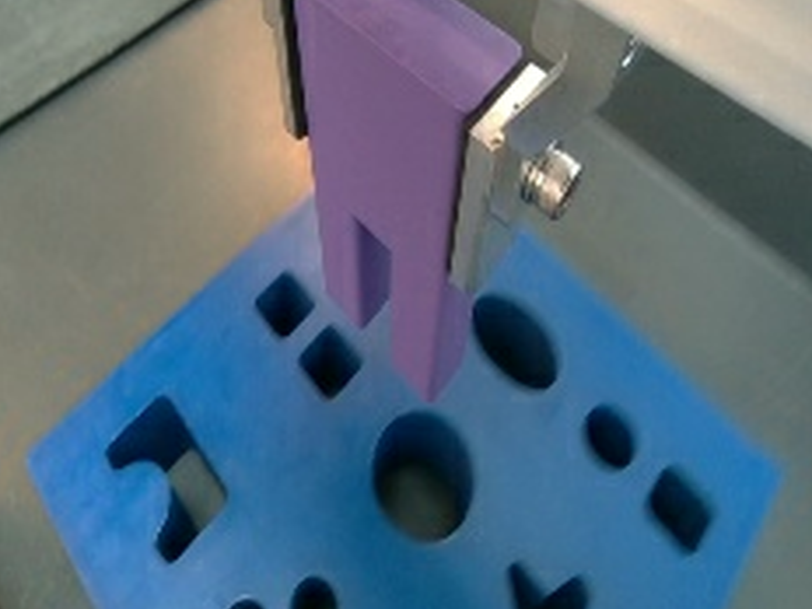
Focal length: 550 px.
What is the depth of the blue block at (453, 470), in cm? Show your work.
Actual span ~ 31.0 cm
Edge pixels: (33, 470), (775, 470)
Apparent span = 775 - 33 = 742 px
Depth = focal length * actual span / apparent span = 550 * 31.0 / 742 = 23.0 cm
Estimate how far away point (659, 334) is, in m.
0.312
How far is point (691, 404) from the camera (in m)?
0.239
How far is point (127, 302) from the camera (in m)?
0.319
